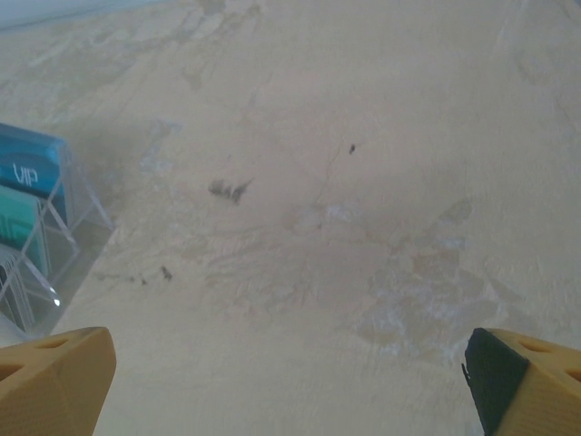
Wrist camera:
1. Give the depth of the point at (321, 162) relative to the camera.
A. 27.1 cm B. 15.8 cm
A.
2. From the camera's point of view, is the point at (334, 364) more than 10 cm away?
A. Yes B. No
A.
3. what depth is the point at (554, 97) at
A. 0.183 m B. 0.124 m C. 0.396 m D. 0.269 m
D.
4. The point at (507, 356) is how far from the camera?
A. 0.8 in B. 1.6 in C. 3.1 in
C.
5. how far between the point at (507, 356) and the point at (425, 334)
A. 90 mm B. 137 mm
B.
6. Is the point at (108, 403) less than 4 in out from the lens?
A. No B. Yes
A.
